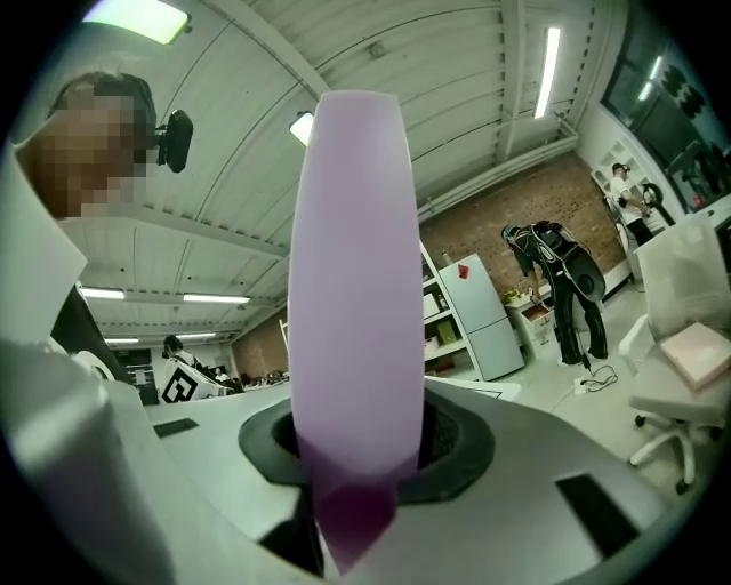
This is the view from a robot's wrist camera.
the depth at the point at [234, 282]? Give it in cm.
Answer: Looks like 302.4 cm.
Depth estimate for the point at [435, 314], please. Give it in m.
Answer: Depth: 2.106 m.
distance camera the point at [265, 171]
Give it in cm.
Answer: Close to 146.8 cm.
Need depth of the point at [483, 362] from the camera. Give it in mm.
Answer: Somewhere near 1792 mm.
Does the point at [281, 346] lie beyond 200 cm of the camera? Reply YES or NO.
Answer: YES
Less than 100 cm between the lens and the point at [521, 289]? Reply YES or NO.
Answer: NO
